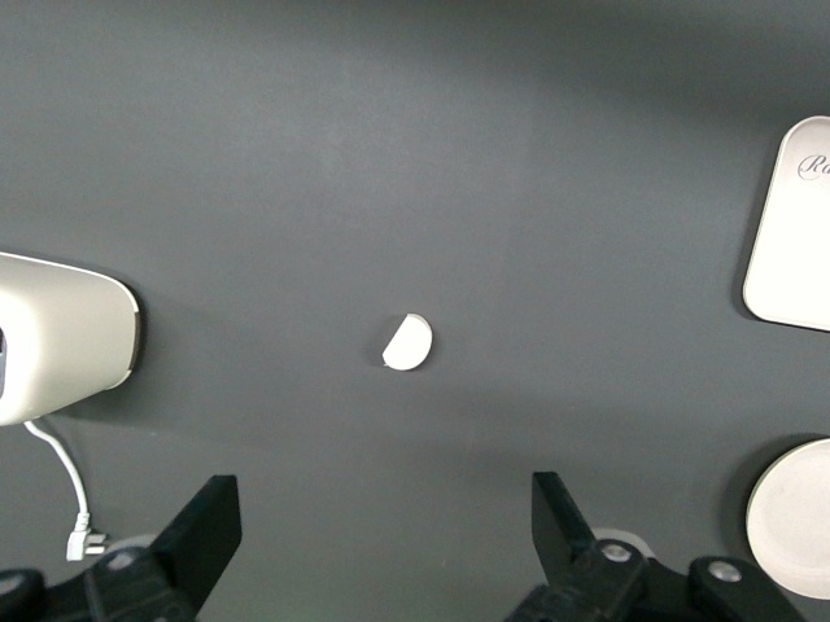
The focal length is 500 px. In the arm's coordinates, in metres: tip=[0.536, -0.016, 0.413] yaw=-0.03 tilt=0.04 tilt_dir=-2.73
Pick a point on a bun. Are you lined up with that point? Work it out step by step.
Bun: at (407, 345)
Going straight down, the gripper lands at: (424, 334)
Offset right in the picture ≈ -0.019 m
Offset up in the picture ≈ -0.011 m
Picture right, in the arm's axes = (cos(yaw), sin(yaw)) = (cos(-0.03), sin(-0.03)) = (1.000, -0.030)
Picture up, in the arm's axes = (-sin(yaw), cos(yaw)) = (0.030, 1.000)
Move = offset right × picture right + offset up × picture up = -0.019 × (1.000, -0.030) + (-0.011) × (0.030, 1.000) = (-0.019, -0.010) m
New position = tip + move = (0.536, -0.016) + (-0.019, -0.010) = (0.517, -0.026) m
Length of the move = √((-0.019)² + (-0.010)²) = 0.021 m
Lined up (within 0.02 m)? 0.021 ≥ 0.02, so no
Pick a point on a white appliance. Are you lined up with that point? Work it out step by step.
White appliance: at (59, 337)
Going straight down, the gripper lands at: (424, 334)
Offset right in the picture ≈ -0.328 m
Offset up in the picture ≈ 0.018 m
Picture right, in the arm's axes = (cos(yaw), sin(yaw)) = (cos(-0.03), sin(-0.03)) = (1.000, -0.030)
Picture up, in the arm's axes = (-sin(yaw), cos(yaw)) = (0.030, 1.000)
Move = offset right × picture right + offset up × picture up = -0.328 × (1.000, -0.030) + 0.018 × (0.030, 1.000) = (-0.327, 0.028) m
New position = tip + move = (0.536, -0.016) + (-0.327, 0.028) = (0.209, 0.012) m
Length of the move = √((-0.327)² + 0.028²) = 0.328 m
Lined up (within 0.02 m)? 0.328 ≥ 0.02, so no
